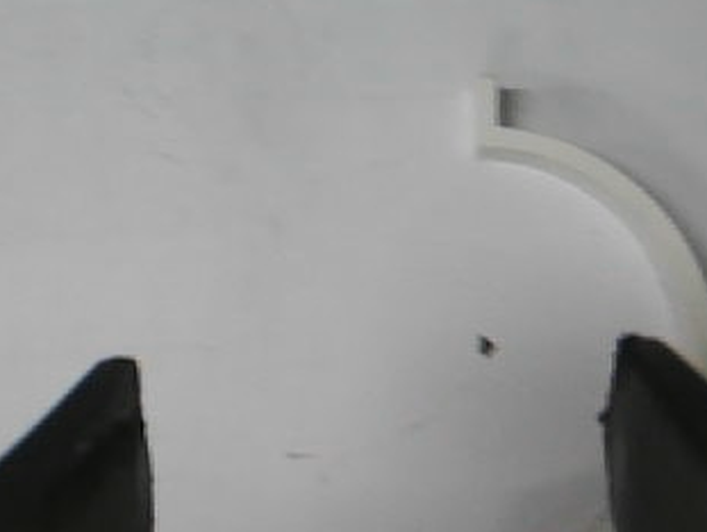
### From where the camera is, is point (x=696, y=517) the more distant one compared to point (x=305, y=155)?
no

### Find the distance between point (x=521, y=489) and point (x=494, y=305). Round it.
5 cm

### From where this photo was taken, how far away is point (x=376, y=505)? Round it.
31 cm

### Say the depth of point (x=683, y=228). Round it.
31 cm

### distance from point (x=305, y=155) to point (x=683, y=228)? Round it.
11 cm

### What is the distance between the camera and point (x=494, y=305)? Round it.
31 cm

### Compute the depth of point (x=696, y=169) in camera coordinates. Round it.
31 cm

